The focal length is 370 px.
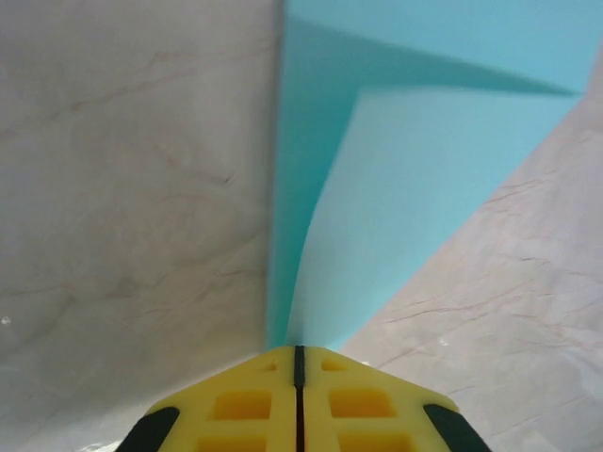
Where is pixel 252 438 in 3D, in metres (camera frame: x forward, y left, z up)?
(0.058, 0.007, -0.034)

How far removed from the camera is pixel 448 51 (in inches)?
3.71

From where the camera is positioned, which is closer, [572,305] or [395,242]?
[395,242]

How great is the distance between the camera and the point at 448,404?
0.07 meters

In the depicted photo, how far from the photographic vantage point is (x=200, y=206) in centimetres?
8.0

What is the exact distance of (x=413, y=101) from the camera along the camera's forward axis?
9.5 cm

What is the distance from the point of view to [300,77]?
0.08 m

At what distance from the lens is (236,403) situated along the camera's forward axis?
7.2cm

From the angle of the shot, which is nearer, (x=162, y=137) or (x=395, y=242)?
(x=162, y=137)

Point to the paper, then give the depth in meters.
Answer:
(415, 169), 0.102 meters

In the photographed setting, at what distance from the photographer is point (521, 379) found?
6.60 inches

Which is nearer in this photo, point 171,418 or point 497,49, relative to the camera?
point 171,418

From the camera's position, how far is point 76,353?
0.262 feet

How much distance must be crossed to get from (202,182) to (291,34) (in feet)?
0.12

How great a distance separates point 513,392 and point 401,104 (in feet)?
0.49

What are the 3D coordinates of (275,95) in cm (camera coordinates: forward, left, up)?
(7.9, 0.4, 2.8)
